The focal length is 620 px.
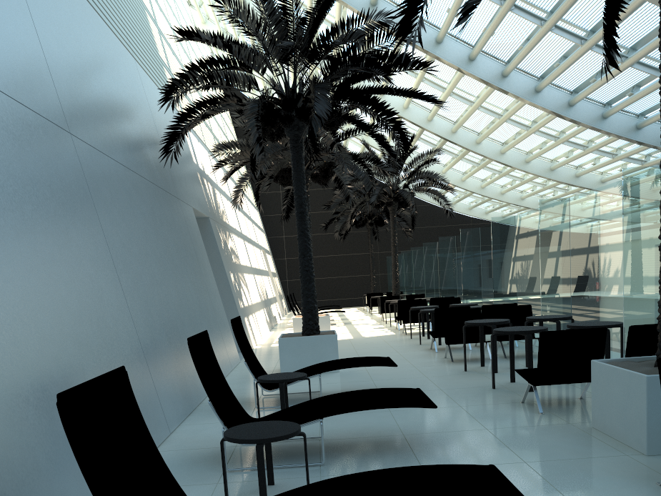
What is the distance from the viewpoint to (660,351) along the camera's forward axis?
17.7ft

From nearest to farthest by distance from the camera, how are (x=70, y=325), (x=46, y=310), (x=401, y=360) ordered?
(x=46, y=310), (x=70, y=325), (x=401, y=360)

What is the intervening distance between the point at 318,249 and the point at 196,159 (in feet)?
65.6

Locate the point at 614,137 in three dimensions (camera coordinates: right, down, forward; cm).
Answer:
(802, -305, 1851)

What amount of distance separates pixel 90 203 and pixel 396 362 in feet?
20.9

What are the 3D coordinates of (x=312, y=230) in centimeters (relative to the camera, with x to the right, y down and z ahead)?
(-101, -93, 3579)

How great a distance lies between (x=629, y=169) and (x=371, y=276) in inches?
983

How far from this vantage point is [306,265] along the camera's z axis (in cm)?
1098

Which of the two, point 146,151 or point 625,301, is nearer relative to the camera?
point 625,301

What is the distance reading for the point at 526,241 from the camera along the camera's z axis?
12.7 metres

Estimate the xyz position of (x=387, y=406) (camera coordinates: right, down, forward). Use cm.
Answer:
(48, 131, 507)

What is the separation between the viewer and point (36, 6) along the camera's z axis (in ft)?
22.9

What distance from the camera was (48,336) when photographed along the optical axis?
4.50 metres

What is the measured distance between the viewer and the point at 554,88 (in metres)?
17.4

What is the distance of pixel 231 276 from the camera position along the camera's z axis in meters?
15.5

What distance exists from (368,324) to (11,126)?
54.5 feet

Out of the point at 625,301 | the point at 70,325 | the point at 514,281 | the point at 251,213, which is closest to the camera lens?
the point at 70,325

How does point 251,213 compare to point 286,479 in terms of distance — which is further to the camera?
point 251,213

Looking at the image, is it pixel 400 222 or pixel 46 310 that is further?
pixel 400 222

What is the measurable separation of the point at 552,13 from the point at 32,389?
536 inches

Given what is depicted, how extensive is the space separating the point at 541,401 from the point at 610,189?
3643mm

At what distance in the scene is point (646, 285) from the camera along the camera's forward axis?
25.2 feet

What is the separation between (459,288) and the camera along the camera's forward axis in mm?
18693
